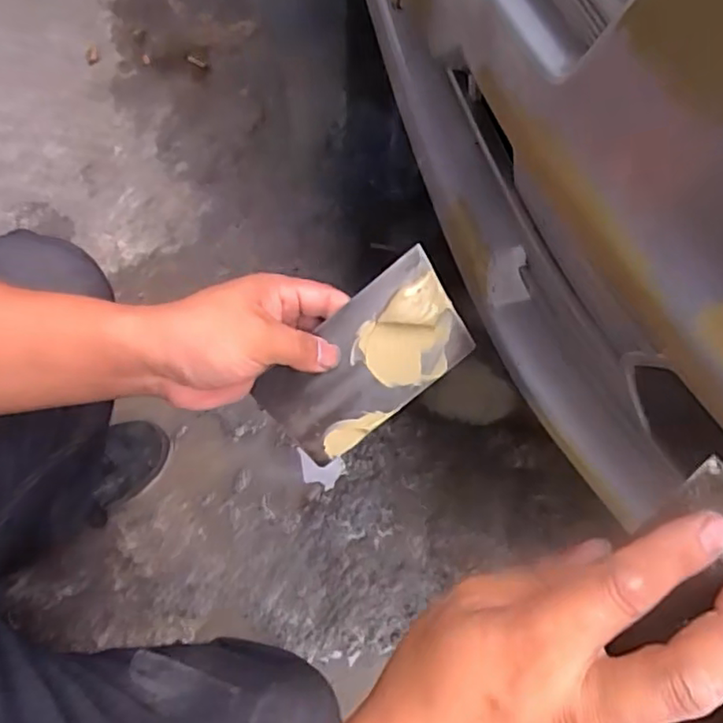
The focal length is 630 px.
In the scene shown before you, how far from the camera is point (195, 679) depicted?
0.429 metres

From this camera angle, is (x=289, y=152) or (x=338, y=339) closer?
(x=338, y=339)

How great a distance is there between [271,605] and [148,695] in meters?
0.329

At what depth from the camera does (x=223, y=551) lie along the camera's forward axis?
76.5 cm

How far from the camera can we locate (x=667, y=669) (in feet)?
0.639

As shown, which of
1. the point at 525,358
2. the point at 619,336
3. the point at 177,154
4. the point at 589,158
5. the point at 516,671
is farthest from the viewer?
the point at 177,154

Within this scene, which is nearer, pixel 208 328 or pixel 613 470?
pixel 208 328

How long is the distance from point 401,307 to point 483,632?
201mm

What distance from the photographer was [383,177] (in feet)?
3.386

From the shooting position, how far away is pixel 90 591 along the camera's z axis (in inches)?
28.54

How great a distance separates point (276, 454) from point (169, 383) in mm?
483

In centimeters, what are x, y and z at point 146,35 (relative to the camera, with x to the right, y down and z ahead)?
(-40.7, -61.5, 118.3)

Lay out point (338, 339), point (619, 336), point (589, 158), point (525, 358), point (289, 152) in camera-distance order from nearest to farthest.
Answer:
point (589, 158)
point (619, 336)
point (338, 339)
point (525, 358)
point (289, 152)

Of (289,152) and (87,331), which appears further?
(289,152)

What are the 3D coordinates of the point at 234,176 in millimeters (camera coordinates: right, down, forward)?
(-211, -307, 1040)

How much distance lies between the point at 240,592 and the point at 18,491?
1.154 feet

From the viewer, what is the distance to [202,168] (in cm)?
103.2

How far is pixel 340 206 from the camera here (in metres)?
1.025

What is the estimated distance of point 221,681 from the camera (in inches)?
16.89

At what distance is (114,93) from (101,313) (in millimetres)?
910

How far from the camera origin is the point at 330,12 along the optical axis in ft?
4.412

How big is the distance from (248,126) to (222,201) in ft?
0.418

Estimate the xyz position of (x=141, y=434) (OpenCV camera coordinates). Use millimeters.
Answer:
(-279, 92, 793)
